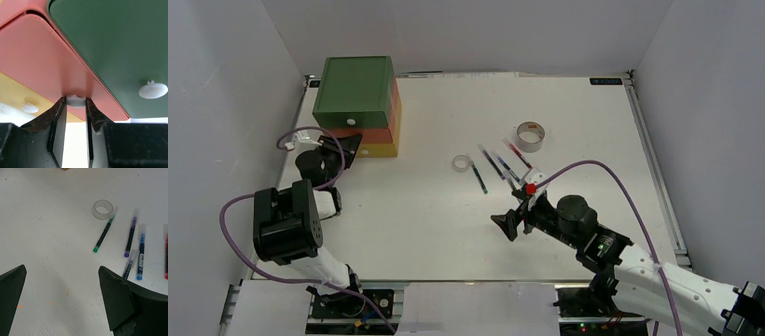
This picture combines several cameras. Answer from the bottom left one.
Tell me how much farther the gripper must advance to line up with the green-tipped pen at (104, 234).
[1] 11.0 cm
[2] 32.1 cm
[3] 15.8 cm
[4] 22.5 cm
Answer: 3
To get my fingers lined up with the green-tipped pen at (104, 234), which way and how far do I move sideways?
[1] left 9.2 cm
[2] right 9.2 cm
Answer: 2
